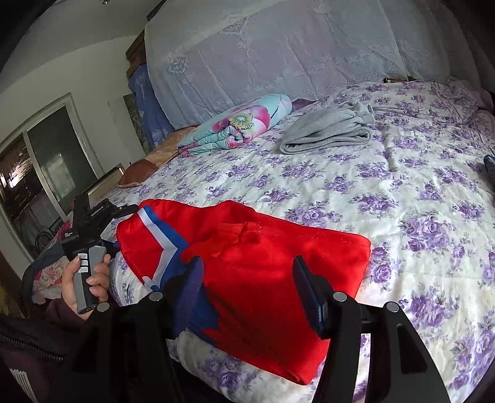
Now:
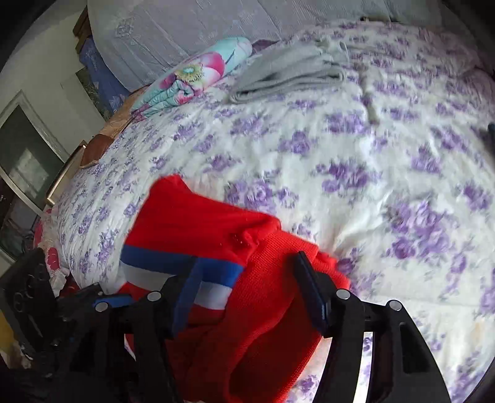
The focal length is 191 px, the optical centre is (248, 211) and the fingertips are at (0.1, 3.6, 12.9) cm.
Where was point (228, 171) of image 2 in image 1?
[286, 202]
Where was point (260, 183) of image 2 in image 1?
[314, 209]
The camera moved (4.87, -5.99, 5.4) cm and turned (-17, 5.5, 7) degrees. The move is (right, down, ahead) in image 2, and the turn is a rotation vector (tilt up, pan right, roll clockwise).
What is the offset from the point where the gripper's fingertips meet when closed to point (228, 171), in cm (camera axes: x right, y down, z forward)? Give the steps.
Match in image 1: (286, 202)
Lens distortion: small
Corrected for the turn = (286, 202) rotated by (17, -5.5, -7) degrees = (264, 139)
Disparity in x = 264 − 228 = 36 px
Pixels from centre = 264 − 248 = 16 px
Depth = (focal length × move right − pixels from centre × move ahead) ÷ disparity = (191 × 4.87 − 16 × 5.4) ÷ 36 = (930.17 − 86.4) ÷ 36 = 843.77 ÷ 36 = 23.4 cm
Right of the camera ≈ -2.6 cm
Down from the camera ≈ -5.0 cm
From the fingertips = (right, down, depth) − fingertips = (-2.6, -5.0, 23.4) − (0.1, 3.6, 12.9) = (-2.7, -8.6, 10.5) cm
If I closed now, would that point be between the fingertips? no
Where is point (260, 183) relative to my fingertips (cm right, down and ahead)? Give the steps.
Match in image 1: (314, 209)
Lens distortion: small
Corrected for the turn = (314, 209) rotated by (17, -5.5, -7) degrees = (293, 144)
Disparity in y = 144 − 183 = -39 px
Pixels from centre = 144 − 211 = -67 px
Depth = (focal length × move down − pixels from centre × move ahead) ÷ disparity = (191 × (-5.99) − (-67) × 5.4) ÷ (-39) = (-1144.09 − (-361.8)) ÷ (-39) = -782.29 ÷ (-39) = 20.1 cm
Right of the camera = (x − centre x) × depth ÷ focal length = (260 − 248) × 20.1 ÷ 191 = 1.3 cm
Down from the camera = (y − centre y) × depth ÷ focal length = (183 − 211) × 20.1 ÷ 191 = -2.9 cm
From the fingertips = (right, down, depth) − fingertips = (1.3, -2.9, 20.1) − (0.1, 3.6, 12.9) = (1.2, -6.5, 7.2) cm
If I closed now, would that point be between the fingertips? no
